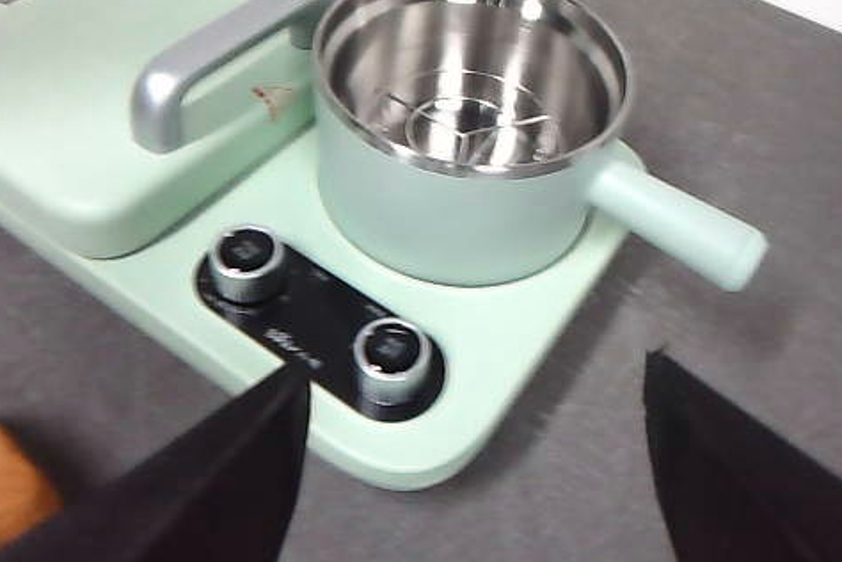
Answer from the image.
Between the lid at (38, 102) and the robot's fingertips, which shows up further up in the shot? The lid at (38, 102).
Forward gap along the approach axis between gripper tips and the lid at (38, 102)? About 292 mm.
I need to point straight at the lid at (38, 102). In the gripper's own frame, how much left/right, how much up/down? Left 222 mm, down 34 mm.
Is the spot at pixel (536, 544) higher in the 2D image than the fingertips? No.
